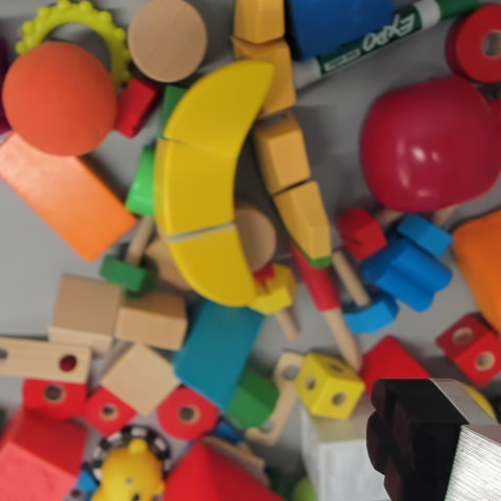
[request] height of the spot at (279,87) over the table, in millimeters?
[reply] 45
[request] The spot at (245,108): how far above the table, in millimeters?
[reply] 68
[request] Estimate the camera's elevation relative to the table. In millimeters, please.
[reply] 351
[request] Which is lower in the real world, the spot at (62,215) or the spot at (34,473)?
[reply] spot at (62,215)
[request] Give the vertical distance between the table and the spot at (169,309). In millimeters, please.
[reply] 27
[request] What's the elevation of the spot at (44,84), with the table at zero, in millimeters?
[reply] 68
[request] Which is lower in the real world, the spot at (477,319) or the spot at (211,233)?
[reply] spot at (477,319)
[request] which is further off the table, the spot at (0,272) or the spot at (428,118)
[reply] spot at (428,118)
